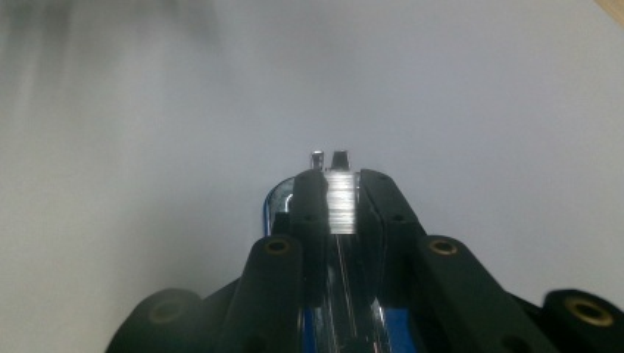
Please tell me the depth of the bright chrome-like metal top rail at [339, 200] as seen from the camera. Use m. about 0.096 m
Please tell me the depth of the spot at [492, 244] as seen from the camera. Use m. about 0.147 m
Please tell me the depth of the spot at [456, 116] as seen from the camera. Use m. about 0.186 m
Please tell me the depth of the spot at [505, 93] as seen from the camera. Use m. about 0.196 m
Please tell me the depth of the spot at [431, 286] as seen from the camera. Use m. about 0.060 m
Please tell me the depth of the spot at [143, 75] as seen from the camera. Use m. about 0.199 m
